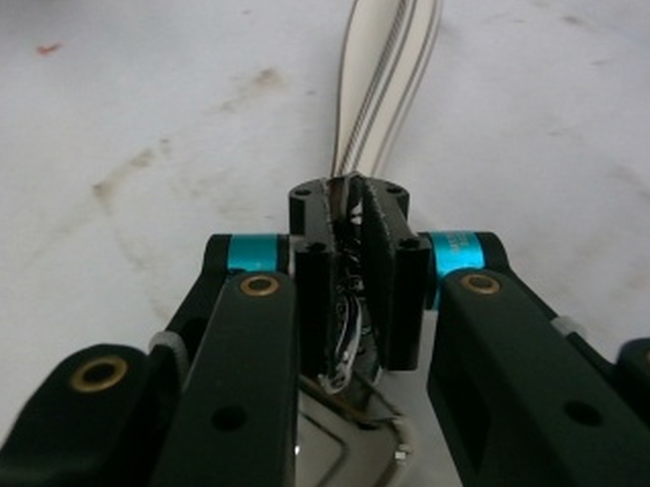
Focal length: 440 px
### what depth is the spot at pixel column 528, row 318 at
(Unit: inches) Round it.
3in.

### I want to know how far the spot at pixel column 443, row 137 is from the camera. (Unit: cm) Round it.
13cm.

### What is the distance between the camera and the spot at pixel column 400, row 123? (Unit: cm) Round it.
13cm.

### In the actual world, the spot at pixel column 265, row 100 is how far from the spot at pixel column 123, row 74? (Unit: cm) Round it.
7cm.

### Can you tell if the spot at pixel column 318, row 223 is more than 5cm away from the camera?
Yep.

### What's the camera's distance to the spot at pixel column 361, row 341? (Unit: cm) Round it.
10cm.

